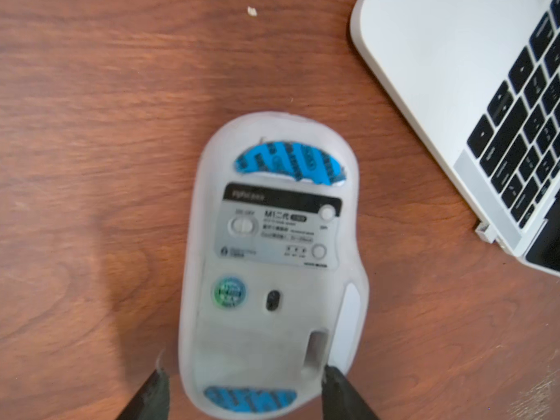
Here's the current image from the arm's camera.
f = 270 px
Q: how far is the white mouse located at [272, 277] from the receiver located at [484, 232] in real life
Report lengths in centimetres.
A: 17.7 centimetres or so.
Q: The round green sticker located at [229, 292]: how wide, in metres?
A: 0.011 metres, roughly.
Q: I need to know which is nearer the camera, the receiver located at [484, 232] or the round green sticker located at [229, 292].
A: Should be the round green sticker.
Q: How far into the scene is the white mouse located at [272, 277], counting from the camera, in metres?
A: About 0.095 metres from the camera.
